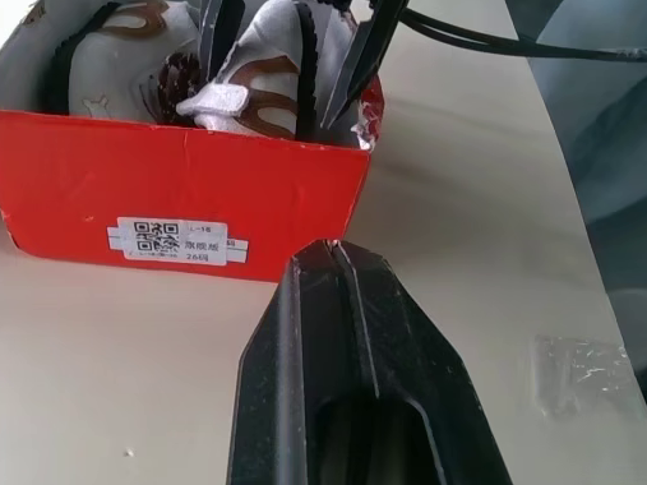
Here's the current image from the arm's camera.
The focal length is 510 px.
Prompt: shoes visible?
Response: Yep.

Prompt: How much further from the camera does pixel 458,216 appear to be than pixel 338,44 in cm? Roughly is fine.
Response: 4

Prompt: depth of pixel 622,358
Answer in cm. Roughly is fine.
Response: 24

